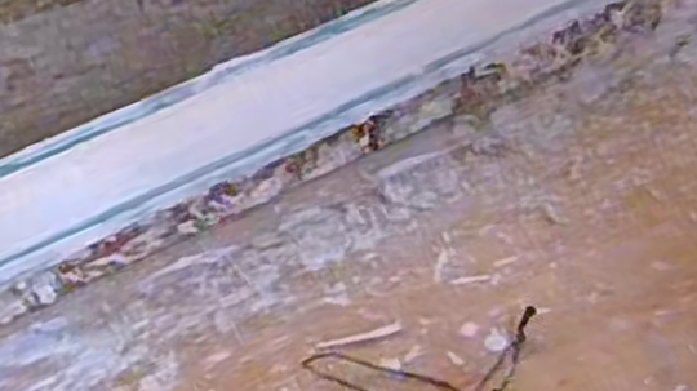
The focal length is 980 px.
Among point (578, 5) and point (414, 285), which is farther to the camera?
point (578, 5)

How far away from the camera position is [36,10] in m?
2.514

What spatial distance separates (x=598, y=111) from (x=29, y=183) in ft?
1.322

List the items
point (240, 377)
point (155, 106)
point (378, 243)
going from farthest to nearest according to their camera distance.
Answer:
point (155, 106) → point (378, 243) → point (240, 377)

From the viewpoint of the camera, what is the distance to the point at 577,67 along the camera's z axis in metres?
0.731

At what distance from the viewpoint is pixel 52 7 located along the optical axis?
2523 mm

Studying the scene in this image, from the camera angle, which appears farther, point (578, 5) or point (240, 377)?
point (578, 5)

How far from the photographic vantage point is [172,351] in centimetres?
59.2

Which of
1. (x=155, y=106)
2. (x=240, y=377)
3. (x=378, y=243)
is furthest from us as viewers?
(x=155, y=106)

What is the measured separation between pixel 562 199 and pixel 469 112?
10.4cm

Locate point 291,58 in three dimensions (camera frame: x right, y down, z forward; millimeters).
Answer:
(-41, -98, 727)

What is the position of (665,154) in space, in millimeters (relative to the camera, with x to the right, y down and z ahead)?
(221, -29, 674)

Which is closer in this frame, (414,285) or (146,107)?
(414,285)

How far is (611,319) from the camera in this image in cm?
57.3

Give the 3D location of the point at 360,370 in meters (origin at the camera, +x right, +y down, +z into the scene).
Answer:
(0.007, 0.102, 0.561)

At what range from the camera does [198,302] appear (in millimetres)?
618

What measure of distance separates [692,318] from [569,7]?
0.271m

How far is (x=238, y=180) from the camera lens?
0.639 meters

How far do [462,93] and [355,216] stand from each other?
5.12 inches

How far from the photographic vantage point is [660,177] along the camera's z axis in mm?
654

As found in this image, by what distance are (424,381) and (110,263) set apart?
0.226m

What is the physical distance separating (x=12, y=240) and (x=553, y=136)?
0.381 m

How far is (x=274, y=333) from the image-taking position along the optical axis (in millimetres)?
590
